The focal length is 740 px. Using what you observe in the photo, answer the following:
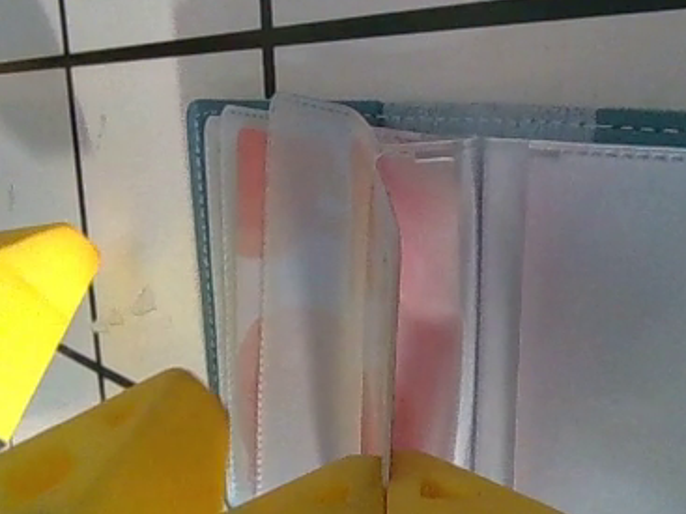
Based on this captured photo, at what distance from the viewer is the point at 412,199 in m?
0.124

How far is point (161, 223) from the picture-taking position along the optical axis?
0.202 meters

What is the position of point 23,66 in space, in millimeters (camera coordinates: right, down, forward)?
(-109, -65, 251)

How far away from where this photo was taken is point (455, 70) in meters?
0.121

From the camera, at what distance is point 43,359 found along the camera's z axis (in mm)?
211

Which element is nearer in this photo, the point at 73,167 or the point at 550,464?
the point at 550,464

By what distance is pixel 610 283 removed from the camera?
107mm

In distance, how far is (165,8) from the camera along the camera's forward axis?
7.15 inches

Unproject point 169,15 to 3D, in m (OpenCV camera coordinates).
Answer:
(-0.043, -0.060, 0.181)

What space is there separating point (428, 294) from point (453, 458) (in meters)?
0.031

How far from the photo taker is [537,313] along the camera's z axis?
11.7cm

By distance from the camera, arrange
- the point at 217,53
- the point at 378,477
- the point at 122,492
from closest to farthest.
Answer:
the point at 378,477 < the point at 122,492 < the point at 217,53

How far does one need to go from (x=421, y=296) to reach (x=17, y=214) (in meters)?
0.206

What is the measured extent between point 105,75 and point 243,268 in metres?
0.087

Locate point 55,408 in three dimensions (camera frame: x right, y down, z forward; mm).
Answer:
(-109, 57, 285)

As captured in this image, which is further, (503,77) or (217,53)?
(217,53)

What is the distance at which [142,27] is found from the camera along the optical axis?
0.190m

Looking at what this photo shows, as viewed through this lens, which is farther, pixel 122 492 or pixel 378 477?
pixel 122 492

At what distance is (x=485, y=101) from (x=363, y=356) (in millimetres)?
49

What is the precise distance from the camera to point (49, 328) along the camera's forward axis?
0.685 ft

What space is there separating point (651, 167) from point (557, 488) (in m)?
0.055

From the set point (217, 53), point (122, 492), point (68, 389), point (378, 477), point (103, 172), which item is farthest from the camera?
point (68, 389)
